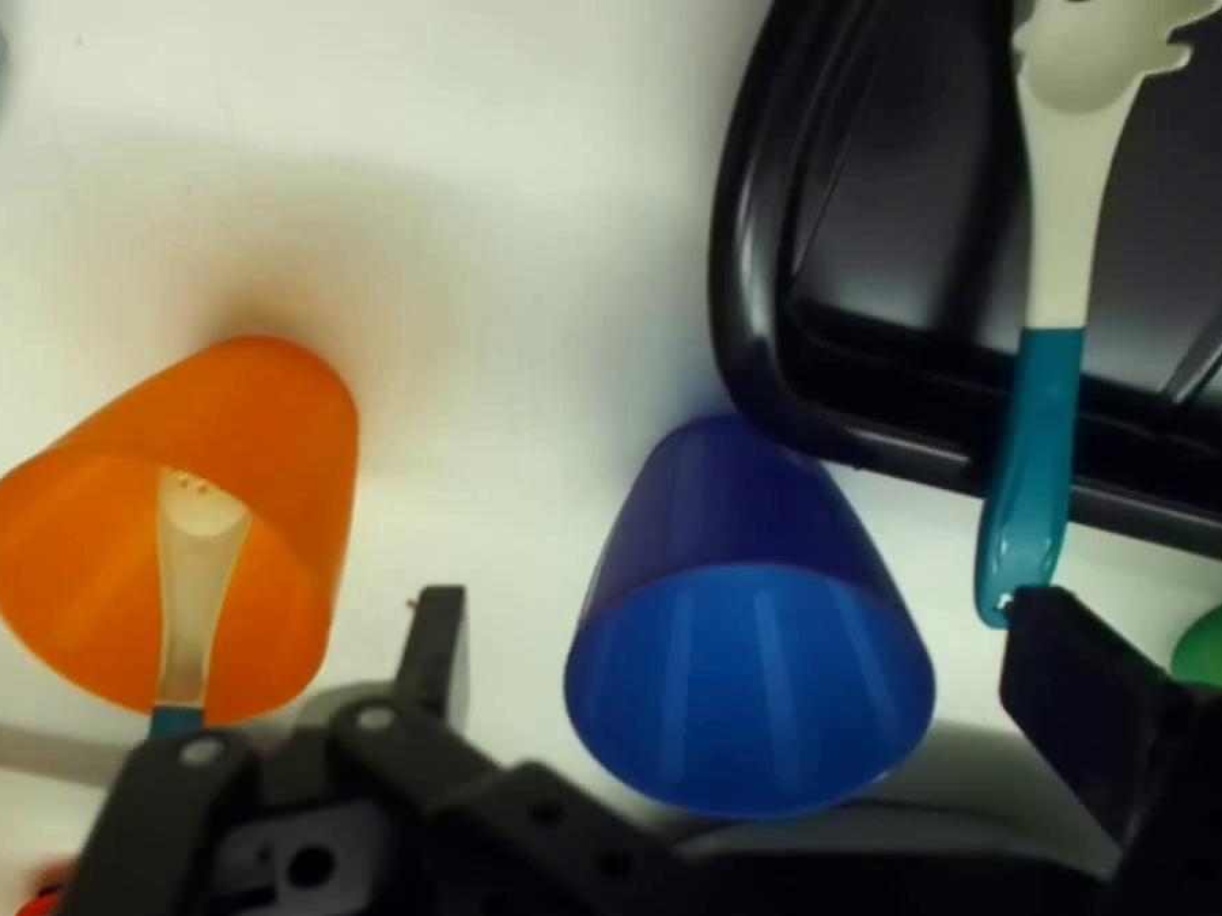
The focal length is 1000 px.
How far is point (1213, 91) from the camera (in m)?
0.20
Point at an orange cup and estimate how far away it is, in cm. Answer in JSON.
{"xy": [305, 447], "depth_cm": 23.4}
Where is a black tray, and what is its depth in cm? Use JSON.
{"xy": [752, 352], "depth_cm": 22.2}
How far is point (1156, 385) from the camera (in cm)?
24.3
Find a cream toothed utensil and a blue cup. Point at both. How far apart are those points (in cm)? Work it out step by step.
Cream toothed utensil: at (1059, 257), depth: about 20.3 cm
Blue cup: at (745, 598), depth: about 27.8 cm
Difference across the image: about 9.1 cm
Depth difference = 27.8 - 20.3 = 7.5 cm
Total distance = sqrt(difference across the image^2 + depth difference^2) = sqrt(9.1^2 + 7.5^2) = 11.8 cm
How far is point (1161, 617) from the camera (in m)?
0.28
